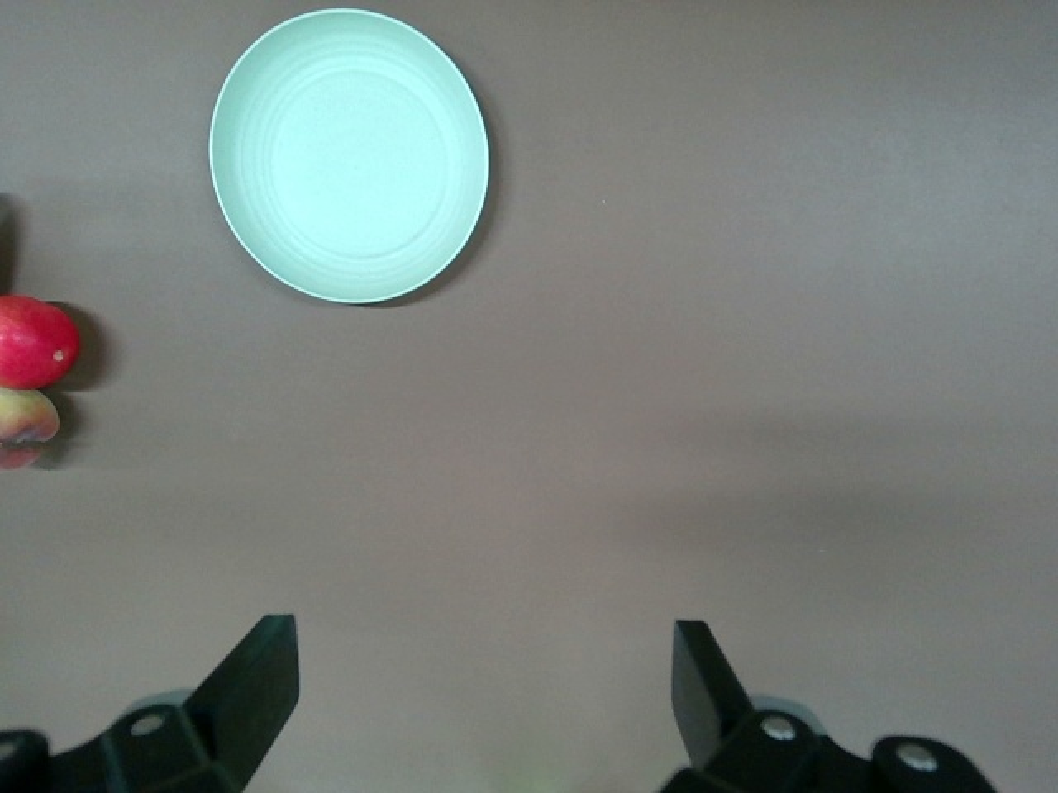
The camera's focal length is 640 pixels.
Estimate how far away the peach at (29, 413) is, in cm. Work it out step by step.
Real span ≈ 4.7 cm
Edge pixels: (29, 390), (29, 443)
Span in pixels = 443 - 390 = 53 px
Distance = focal length · real span / span in pixels = 640 · 4.7 / 53 = 56.8 cm
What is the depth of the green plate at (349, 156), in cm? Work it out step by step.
Real span ≈ 22.7 cm
Edge pixels: (209, 156), (488, 156)
Span in pixels = 488 - 209 = 279 px
Distance = focal length · real span / span in pixels = 640 · 22.7 / 279 = 52.1 cm
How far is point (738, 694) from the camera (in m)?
0.115
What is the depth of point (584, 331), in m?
0.559
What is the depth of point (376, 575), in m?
0.609
